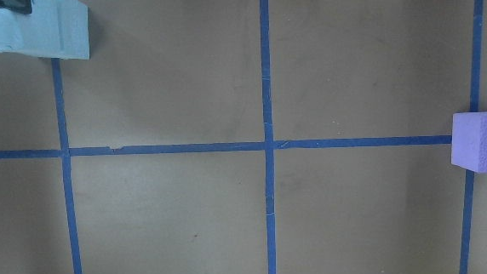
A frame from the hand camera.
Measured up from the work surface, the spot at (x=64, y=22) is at 5 centimeters.
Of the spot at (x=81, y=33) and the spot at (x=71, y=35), the spot at (x=81, y=33) is lower.
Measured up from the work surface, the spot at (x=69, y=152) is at 0 centimeters.
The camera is 47 centimeters above the work surface.
